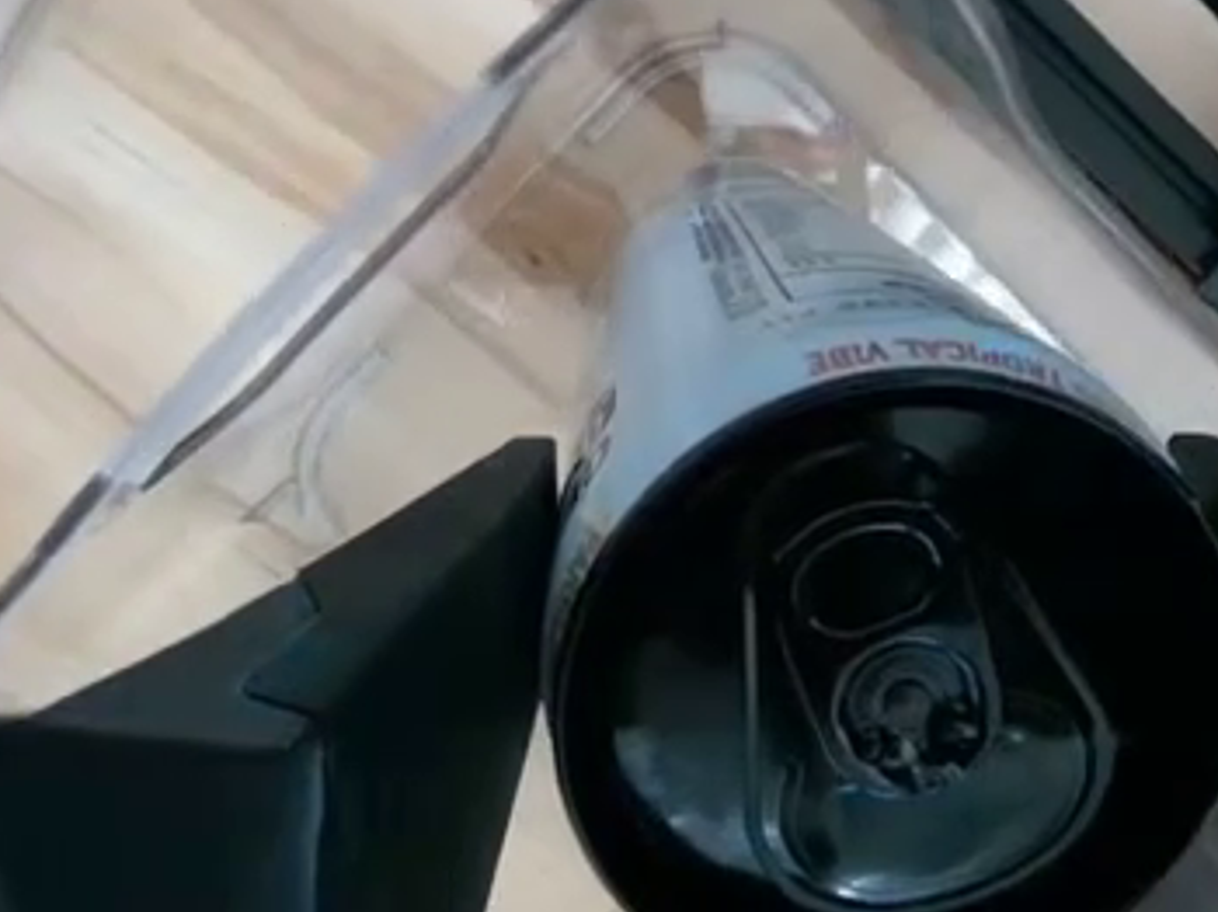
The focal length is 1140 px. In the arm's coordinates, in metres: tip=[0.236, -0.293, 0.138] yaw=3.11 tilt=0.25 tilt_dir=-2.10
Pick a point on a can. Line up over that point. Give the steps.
Can: pixel (892, 638)
Spot straight below the gripper: (859, 491)
Gap right in the picture ≈ -0.003 m
Gap up in the picture ≈ -0.003 m
Picture right, in the arm's axes = (cos(yaw), sin(yaw)) = (cos(3.11), sin(3.11)) = (-1.000, 0.032)
Picture up, in the arm's axes = (-sin(yaw), cos(yaw)) = (-0.032, -1.000)
Move = gap right × picture right + gap up × picture up = -0.003 × (-1.000, 0.032) + (-0.003) × (-0.032, -1.000) = (0.003, 0.003) m
Target = tip + move = (0.236, -0.293) + (0.003, 0.003) = (0.239, -0.290) m
Length of the move = √(0.003² + 0.003²) = 0.004 m
Lined up already (within 0.02 m)? 0.004 < 0.02, so yes
